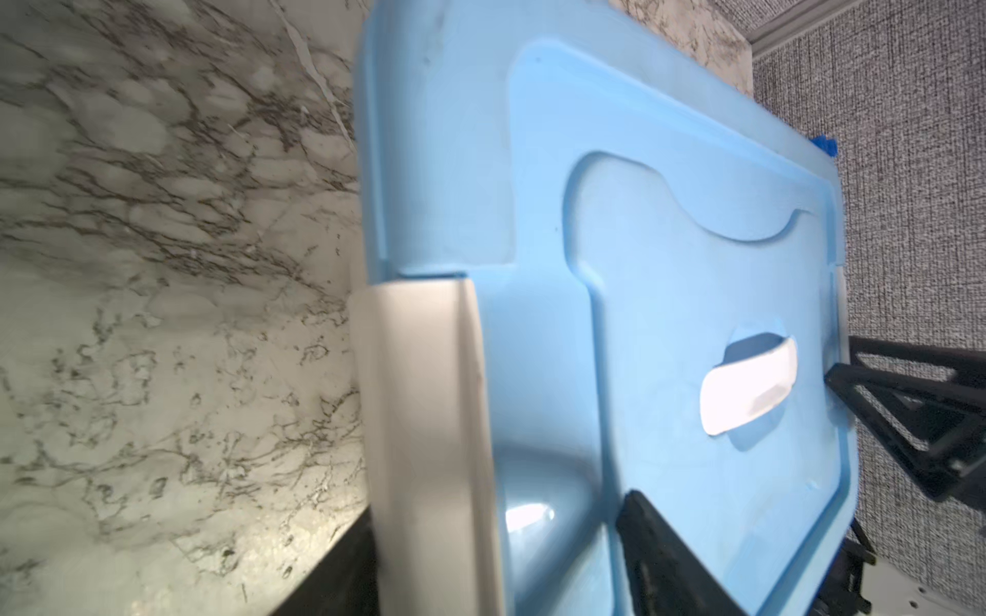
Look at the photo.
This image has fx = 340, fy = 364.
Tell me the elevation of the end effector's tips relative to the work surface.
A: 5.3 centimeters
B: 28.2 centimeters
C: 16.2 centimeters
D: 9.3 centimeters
C
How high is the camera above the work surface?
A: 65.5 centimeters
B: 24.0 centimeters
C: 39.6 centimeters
B
